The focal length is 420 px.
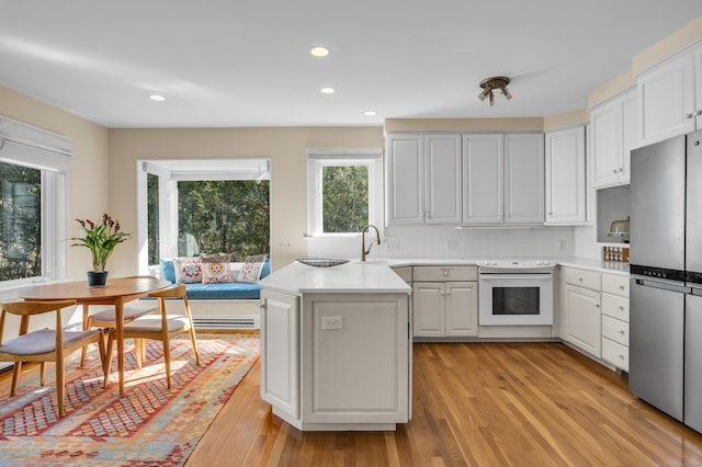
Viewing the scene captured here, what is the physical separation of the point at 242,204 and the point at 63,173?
222cm

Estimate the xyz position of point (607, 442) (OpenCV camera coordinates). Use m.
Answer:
(1.41, 1.15, 2.30)

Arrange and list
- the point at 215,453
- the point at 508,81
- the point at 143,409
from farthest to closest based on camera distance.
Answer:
1. the point at 508,81
2. the point at 143,409
3. the point at 215,453

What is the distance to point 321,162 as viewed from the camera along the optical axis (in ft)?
16.5

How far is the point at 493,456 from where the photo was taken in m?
2.16

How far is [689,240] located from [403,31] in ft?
6.83

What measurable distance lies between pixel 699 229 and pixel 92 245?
13.5 ft

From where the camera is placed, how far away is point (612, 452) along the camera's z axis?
220 centimetres

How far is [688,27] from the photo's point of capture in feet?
8.41

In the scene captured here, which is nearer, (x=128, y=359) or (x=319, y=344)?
(x=319, y=344)

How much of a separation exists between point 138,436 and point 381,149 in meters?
3.69

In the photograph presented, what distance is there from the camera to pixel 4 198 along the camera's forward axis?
371 centimetres

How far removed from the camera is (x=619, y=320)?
3275 millimetres

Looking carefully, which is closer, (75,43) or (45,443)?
(45,443)

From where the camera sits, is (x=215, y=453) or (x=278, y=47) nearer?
(x=215, y=453)

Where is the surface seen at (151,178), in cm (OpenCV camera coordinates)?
(-261, -73, 548)

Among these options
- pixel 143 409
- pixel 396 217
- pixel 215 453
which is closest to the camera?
pixel 215 453

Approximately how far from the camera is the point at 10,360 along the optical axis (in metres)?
2.64

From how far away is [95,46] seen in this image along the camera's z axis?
2.81 meters

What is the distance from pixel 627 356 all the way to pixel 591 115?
2188 millimetres

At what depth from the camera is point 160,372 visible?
3.46m

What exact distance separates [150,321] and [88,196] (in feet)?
7.03

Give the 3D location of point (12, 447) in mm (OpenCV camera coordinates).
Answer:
(-1818, 1152, 2248)
